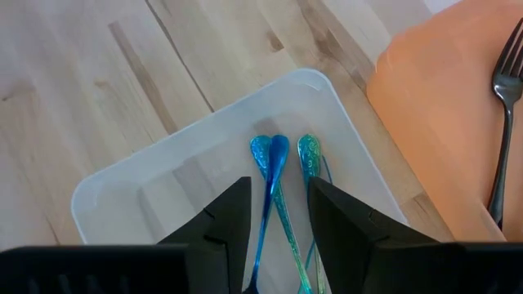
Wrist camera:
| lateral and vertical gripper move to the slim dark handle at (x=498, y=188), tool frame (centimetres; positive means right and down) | [18.6, 5.4] |
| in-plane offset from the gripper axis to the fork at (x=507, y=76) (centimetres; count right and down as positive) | [20.2, -3.1] |
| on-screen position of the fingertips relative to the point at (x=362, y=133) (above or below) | below |
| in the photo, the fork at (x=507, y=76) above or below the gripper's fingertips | above |
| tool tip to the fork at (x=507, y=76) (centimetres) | 24.6 |
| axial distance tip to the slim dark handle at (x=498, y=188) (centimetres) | 9.6 |
